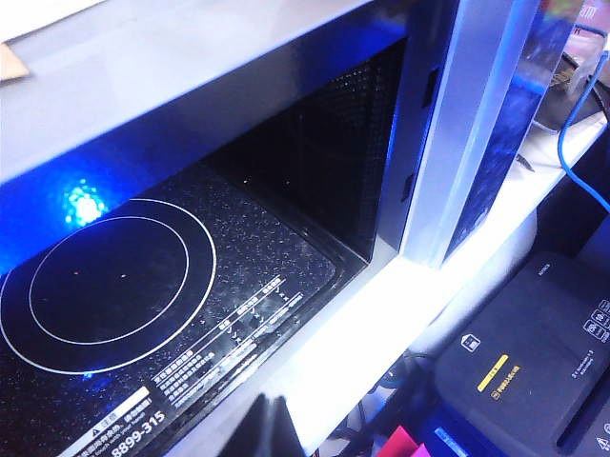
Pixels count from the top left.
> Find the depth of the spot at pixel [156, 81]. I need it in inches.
Somewhere near 4.7 in.
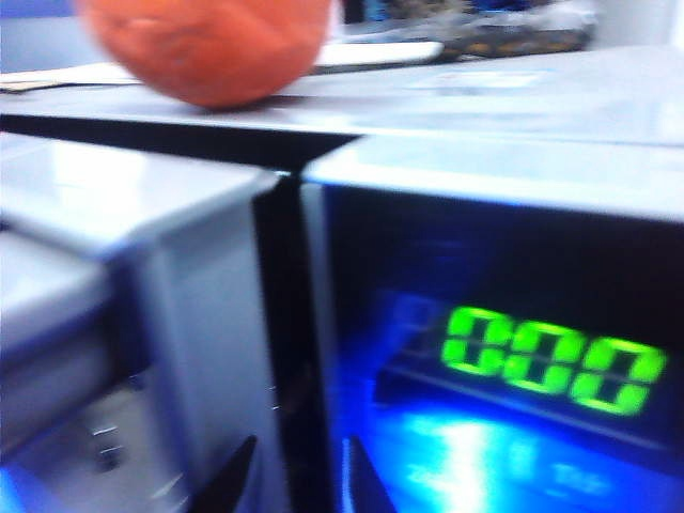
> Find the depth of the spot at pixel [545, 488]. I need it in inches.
Somewhere near 3.6 in.
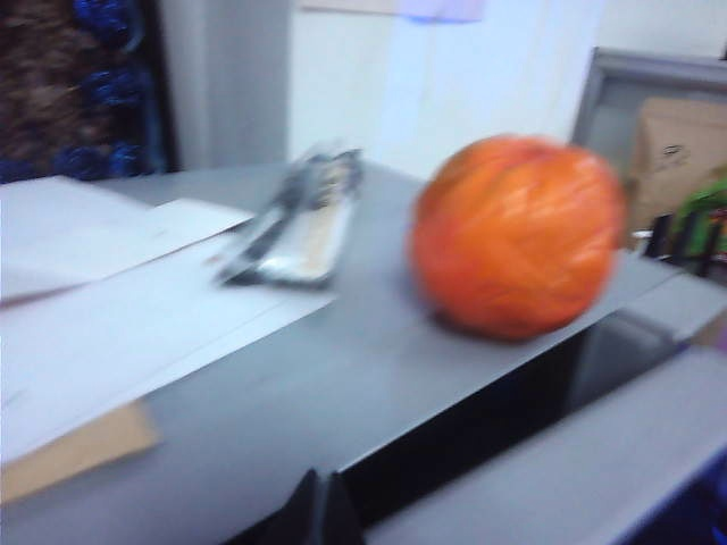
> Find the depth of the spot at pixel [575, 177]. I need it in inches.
Somewhere near 6.7 in.
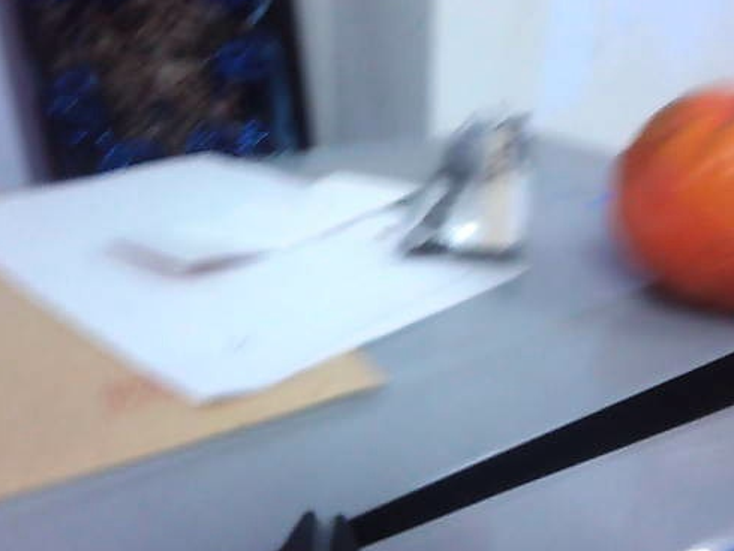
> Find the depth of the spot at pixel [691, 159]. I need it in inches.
Somewhere near 7.9 in.
